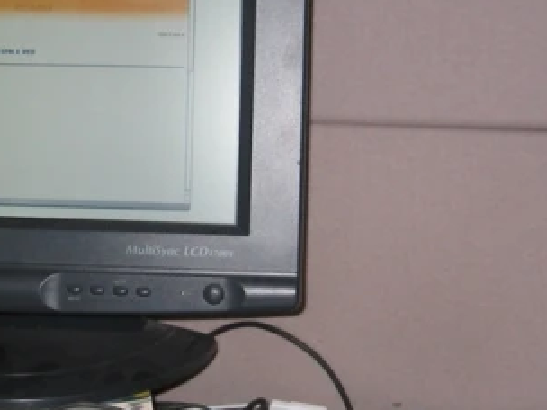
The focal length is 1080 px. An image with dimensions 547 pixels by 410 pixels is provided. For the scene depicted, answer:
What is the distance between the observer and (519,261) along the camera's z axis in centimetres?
88

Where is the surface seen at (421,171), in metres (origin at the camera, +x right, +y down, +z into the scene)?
(0.12, -0.03, 0.89)

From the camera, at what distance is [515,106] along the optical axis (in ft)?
2.86

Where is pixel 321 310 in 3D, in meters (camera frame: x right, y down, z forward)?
(0.04, 0.09, 0.91)

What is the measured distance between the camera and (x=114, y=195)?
780 millimetres

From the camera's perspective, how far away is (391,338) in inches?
35.6

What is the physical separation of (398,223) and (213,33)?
24cm

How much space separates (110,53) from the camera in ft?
2.53

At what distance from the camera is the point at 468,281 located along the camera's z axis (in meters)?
0.89

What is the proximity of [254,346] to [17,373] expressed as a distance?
0.79 feet

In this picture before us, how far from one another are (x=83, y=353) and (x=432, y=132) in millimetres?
331

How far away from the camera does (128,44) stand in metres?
0.77

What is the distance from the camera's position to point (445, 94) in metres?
0.88

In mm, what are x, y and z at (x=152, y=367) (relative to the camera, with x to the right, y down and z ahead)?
(-89, 119, 784)

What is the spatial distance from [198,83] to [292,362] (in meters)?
0.28

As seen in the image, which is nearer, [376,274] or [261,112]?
[261,112]

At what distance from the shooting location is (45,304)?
77 cm

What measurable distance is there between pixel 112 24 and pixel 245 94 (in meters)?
0.11

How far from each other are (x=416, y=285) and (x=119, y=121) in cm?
29

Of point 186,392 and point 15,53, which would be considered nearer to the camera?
point 15,53
